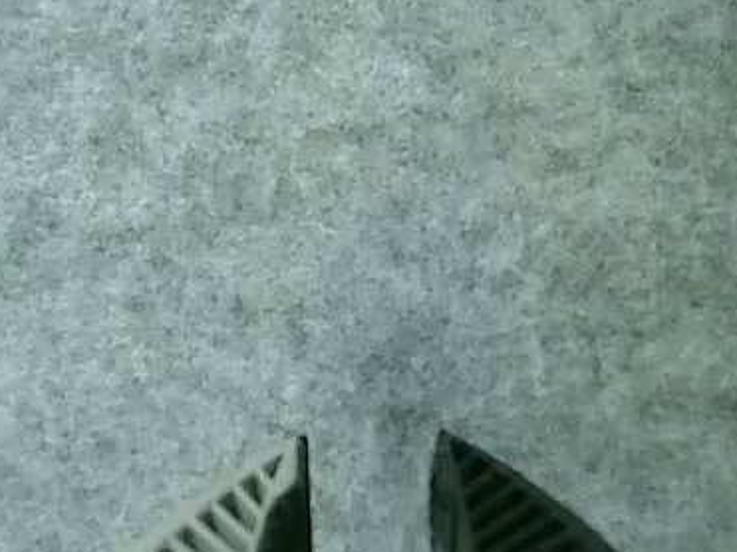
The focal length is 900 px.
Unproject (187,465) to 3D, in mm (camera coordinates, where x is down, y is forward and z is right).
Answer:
(31, 148, -30)

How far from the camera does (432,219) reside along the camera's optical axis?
15.3cm

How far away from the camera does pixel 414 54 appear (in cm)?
15.6

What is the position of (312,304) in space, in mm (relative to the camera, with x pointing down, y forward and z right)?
(5, 151, -9)

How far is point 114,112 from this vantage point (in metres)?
0.156

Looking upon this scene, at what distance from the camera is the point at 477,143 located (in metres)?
0.155

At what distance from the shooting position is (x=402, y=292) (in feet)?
0.497

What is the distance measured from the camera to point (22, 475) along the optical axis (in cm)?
14.8

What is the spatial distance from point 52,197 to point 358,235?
5.2cm

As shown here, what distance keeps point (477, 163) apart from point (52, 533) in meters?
0.093

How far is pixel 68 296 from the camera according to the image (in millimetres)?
151

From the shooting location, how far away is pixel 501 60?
15.7cm

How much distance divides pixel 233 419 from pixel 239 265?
0.026 metres

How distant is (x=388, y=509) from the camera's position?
14.7 cm

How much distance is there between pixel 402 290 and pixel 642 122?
2.00 inches

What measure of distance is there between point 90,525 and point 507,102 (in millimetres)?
99

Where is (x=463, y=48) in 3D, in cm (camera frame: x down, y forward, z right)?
(-3.9, 15.7, 1.6)

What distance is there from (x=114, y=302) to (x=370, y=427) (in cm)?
4.7
